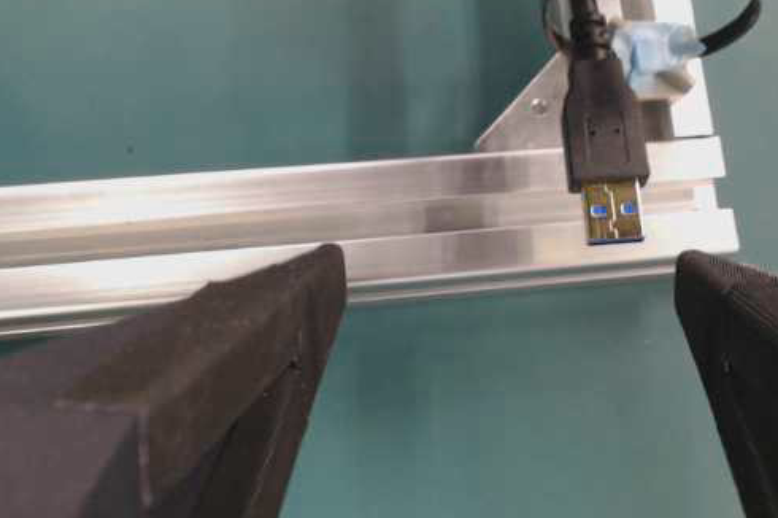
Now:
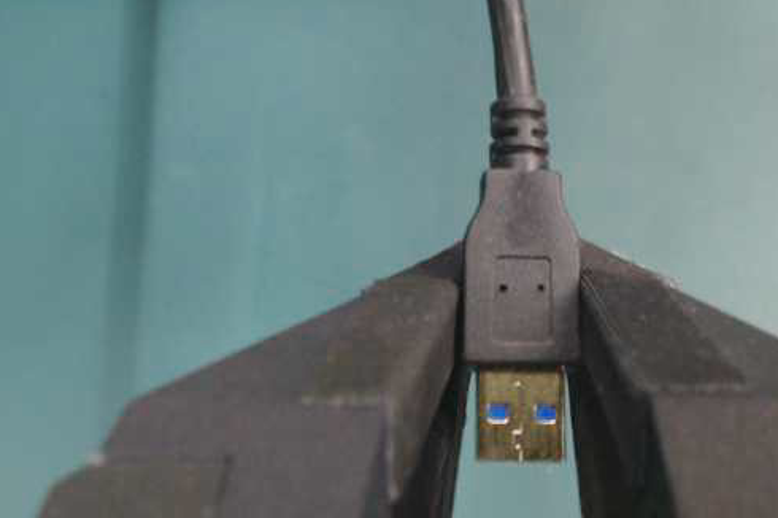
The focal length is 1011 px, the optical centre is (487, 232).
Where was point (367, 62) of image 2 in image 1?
[460, 471]
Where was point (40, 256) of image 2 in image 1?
out of view
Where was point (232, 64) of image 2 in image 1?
[340, 487]
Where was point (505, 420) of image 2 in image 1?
moved
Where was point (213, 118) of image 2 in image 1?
out of view
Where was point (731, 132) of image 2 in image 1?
out of view
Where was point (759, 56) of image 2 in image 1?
out of view
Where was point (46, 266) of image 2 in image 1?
out of view
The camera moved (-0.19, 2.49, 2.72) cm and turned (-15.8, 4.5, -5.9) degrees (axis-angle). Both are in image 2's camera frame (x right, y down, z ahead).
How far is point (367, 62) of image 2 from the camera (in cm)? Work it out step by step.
In image 1: (460, 471)
Lens distortion: small
Without the rotation = (460, 471) rotated by (15.8, -4.5, 5.9) degrees = (372, 181)
Disparity in y = 181 - 62 = 119 px
Pixels from centre = 181 - 232 = -51 px
Depth = (focal length · move down - pixels from centre · move ahead) / disparity = (1011 · 2.49 - (-51) · 2.72) / 119 = (2517.39 - (-138.72)) / 119 = 2656.11 / 119 = 22.3 cm
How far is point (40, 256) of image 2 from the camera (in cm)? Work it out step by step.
In image 1: out of view, so can't triangulate
Estimated depth ≈ 21.0 cm
